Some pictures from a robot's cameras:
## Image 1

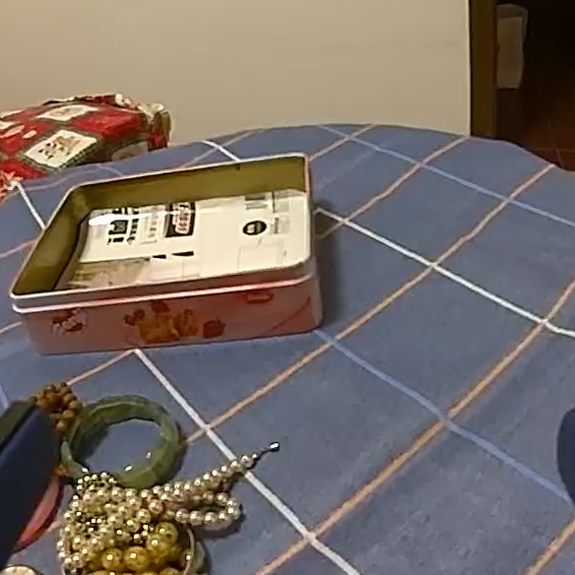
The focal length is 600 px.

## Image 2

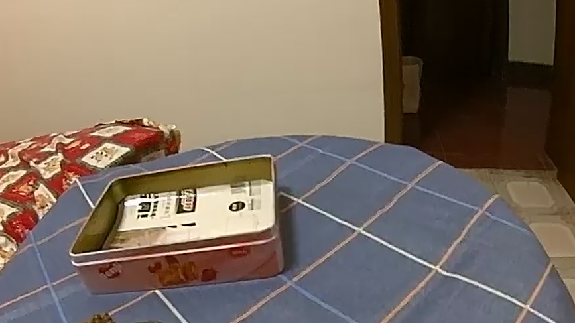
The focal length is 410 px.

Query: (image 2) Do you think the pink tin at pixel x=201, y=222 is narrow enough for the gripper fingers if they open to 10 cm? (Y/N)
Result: N
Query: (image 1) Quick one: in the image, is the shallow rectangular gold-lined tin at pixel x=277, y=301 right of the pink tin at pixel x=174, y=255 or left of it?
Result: Right
